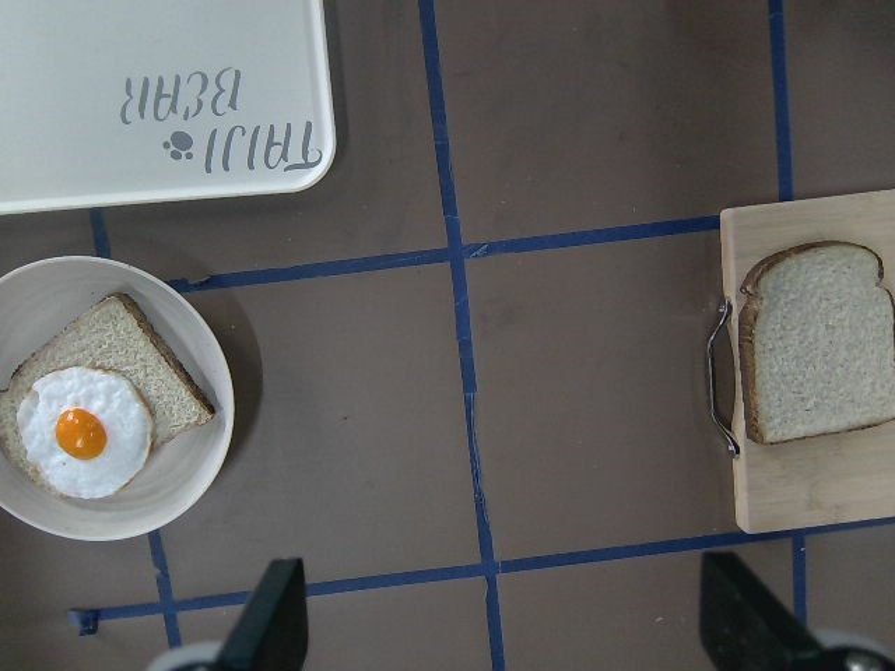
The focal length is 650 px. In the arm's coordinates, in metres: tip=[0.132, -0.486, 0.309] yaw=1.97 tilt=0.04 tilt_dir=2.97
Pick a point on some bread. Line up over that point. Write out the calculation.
Bread: pixel (815, 315)
Where the gripper would land: (458, 383)
Offset right in the image ~ 0.246 m
Offset up in the image ~ 0.045 m
Image right, in the arm's axes = (cos(yaw), sin(yaw)) = (cos(1.97), sin(1.97)) = (-0.389, 0.921)
Image up, in the arm's axes = (-sin(yaw), cos(yaw)) = (-0.921, -0.389)
Move = offset right * image right + offset up * image up = 0.246 * (-0.389, 0.921) + 0.045 * (-0.921, -0.389) = (-0.137, 0.209) m
Target = tip + move = (0.132, -0.486) + (-0.137, 0.209) = (-0.005, -0.277) m
Length of the move = sqrt((-0.137)**2 + 0.209**2) = 0.250 m
Lined up to begin with (within 0.02 m)? 0.250 >= 0.02, so no
